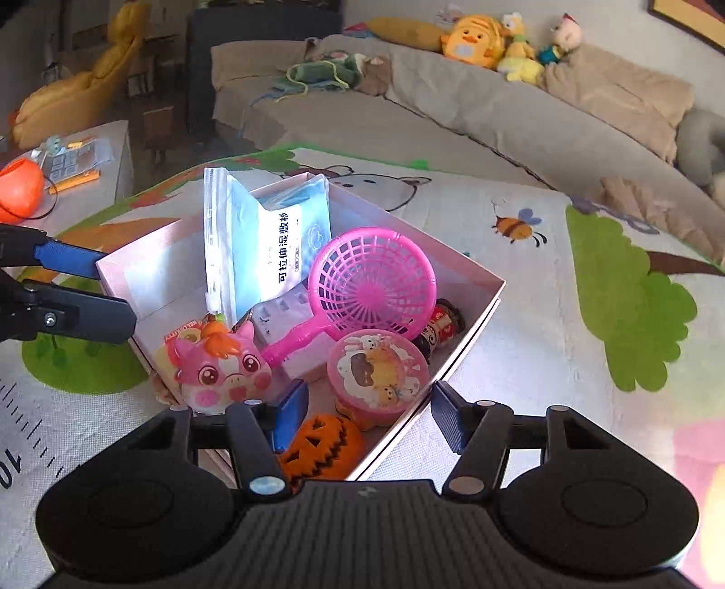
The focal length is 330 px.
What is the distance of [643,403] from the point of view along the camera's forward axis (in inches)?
8.80

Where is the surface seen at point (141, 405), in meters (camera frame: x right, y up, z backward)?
(-0.144, -0.064, -0.175)

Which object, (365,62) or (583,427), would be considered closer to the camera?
(583,427)

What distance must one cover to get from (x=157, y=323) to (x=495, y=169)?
0.898 m

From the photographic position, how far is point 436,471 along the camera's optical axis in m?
0.186

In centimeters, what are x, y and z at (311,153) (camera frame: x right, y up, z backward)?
(-12.2, 33.5, -68.6)

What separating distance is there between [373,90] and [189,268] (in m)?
1.389

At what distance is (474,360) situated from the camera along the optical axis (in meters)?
0.255

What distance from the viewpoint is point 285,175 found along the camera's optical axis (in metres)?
0.567

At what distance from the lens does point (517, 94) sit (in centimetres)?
85.6

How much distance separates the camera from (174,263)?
21.4 centimetres

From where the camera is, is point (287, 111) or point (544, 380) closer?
point (544, 380)

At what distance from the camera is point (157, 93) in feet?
8.348

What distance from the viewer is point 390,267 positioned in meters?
0.198

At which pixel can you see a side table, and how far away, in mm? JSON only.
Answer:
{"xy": [113, 175], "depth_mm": 597}

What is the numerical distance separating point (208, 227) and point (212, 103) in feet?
6.505

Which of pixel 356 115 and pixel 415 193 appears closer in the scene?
pixel 415 193

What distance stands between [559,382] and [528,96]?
3.248 ft
